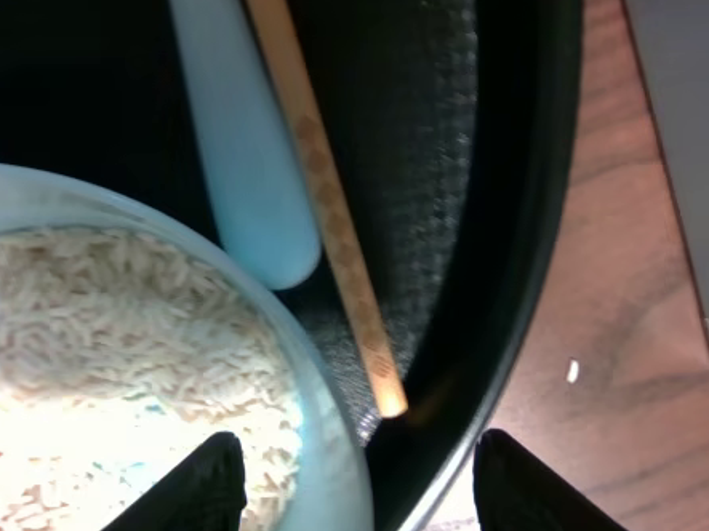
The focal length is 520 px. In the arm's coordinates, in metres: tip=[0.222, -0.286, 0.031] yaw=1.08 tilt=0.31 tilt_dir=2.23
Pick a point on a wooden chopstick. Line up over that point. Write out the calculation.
Wooden chopstick: at (373, 331)
Going straight down, the gripper lands at: (338, 385)
Gap right in the image ≈ 0.008 m
Gap up in the image ≈ 0.015 m
Image right, in the arm's axes = (cos(yaw), sin(yaw)) = (cos(1.08), sin(1.08)) = (0.471, 0.882)
Image up, in the arm's axes = (-sin(yaw), cos(yaw)) = (-0.882, 0.471)
Move = gap right * image right + gap up * image up = 0.008 * (0.471, 0.882) + 0.015 * (-0.882, 0.471) = (-0.009, 0.014) m
Goal = tip + move = (0.222, -0.286) + (-0.009, 0.014) = (0.213, -0.272) m
Length of the move = sqrt((-0.009)^2 + 0.014^2) = 0.017 m
Lined up already (within 0.02 m)? 0.017 < 0.02, so yes
